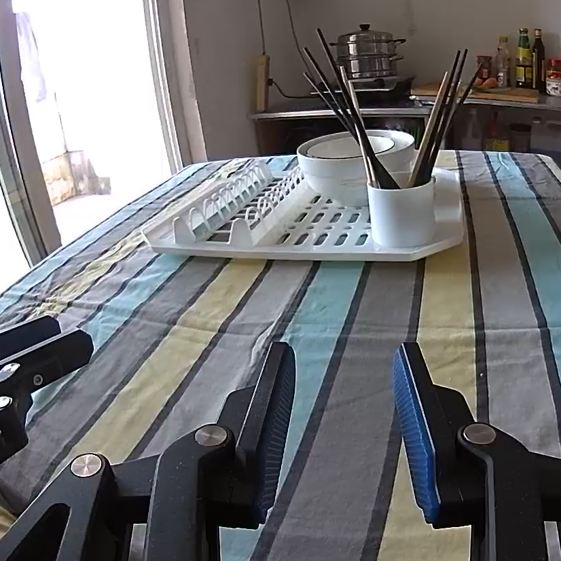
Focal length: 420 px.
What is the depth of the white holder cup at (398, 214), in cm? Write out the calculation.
Real size ≈ 6.2 cm
Opposite edges: (369, 217), (433, 211)
Size in pixels = √((433 − 369)² + (217 − 211)²) = 64 px
Depth = focal length × real size / size in pixels = 420 × 6.2 / 64 = 40.7 cm
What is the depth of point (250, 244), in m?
0.449
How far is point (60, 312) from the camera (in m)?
0.372
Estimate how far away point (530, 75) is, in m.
1.452
